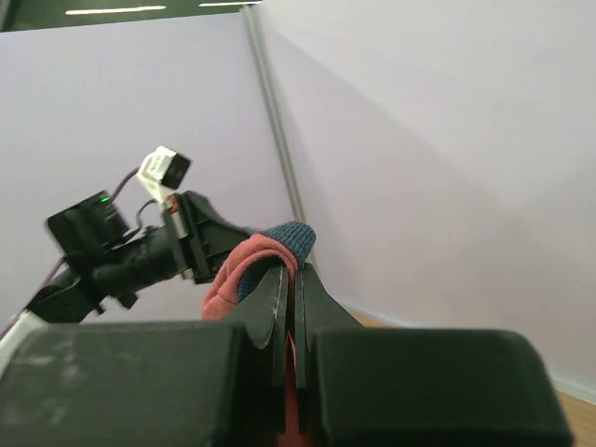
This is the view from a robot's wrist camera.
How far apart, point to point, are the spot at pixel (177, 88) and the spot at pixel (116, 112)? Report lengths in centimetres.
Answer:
Roughly 15.9 cm in a straight line.
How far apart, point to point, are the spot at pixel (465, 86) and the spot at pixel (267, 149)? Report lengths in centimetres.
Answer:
Roughly 57.3 cm in a straight line.
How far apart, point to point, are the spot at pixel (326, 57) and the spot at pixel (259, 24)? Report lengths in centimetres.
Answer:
Roughly 25.4 cm in a straight line.
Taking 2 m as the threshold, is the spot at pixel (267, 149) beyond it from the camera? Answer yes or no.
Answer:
no
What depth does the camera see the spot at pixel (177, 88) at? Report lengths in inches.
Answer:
Looks like 35.1 in.
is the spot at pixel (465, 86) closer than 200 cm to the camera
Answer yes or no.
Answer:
yes
